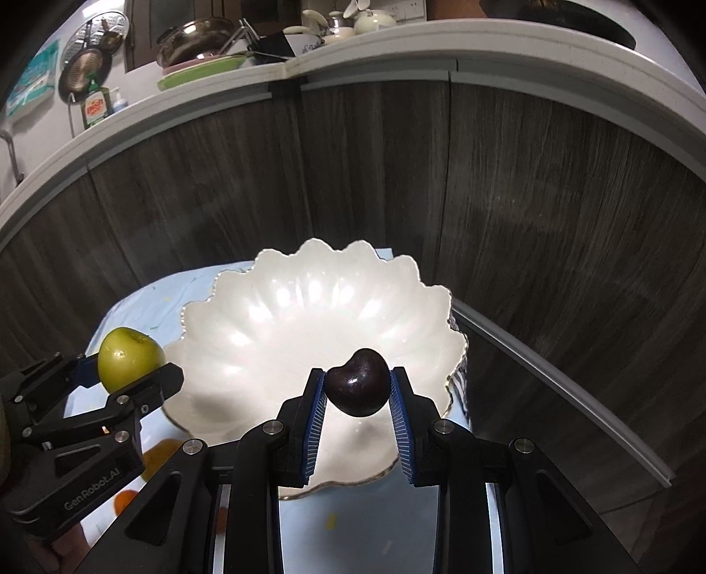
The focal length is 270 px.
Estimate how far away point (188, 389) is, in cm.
21.4
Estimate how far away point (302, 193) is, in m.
0.606
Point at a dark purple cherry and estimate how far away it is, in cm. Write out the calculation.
Pixel: (356, 385)
Endpoints: (333, 403), (387, 367)
Apparent size = sqrt((387 - 333)**2 + (403 - 367)**2) = 65 px
True size ~ 2.8 cm
Distance = focal length * true size / apparent size = 270 * 2.8 / 65 = 11.6 cm
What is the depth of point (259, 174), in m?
0.511
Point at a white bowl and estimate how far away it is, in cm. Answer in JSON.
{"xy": [290, 315], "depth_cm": 32.9}
